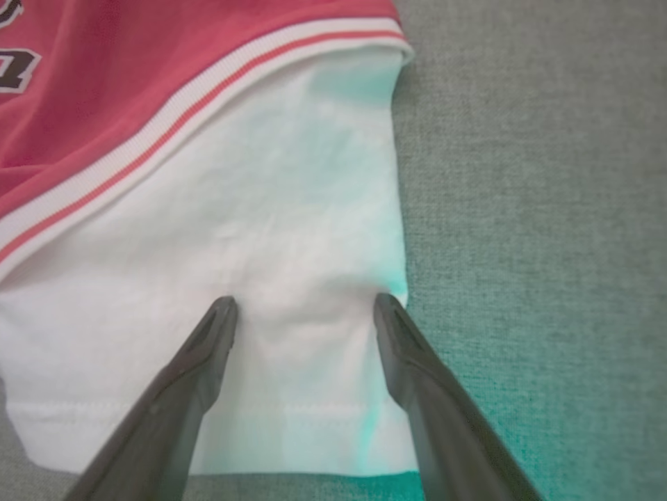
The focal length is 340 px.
Guess how far the spot at (634, 125) is from the lens. Answer in m. Roughly is fine. Digits only. Answer: 0.11
Guess how far the spot at (72, 204) is from the lens. Answer in m. Roughly is fine. Digits only. Answer: 0.10
Guess how far the spot at (4, 37) is from the lens. Answer in m. Roughly is fine. Digits only. Answer: 0.13
Guess how far the white sleeve at (243, 230) is from the lens. Answer in m. Roughly is fine. Digits only. Answer: 0.10
Guess how far the spot at (313, 62) is from the lens. Answer in m. Roughly is fine. Digits only. Answer: 0.10
Guess how far the spot at (454, 449) is from the lens. Answer in m. Roughly is fine. Digits only. Answer: 0.06
Estimate the true distance between the spot at (417, 48) and the spot at (634, 125). Answer in m. Roughly is fine. Digits only. Answer: 0.07
Give the depth of the spot at (53, 116) relative to the camera. Answer in m. Roughly is fine. Digits only. Answer: 0.11
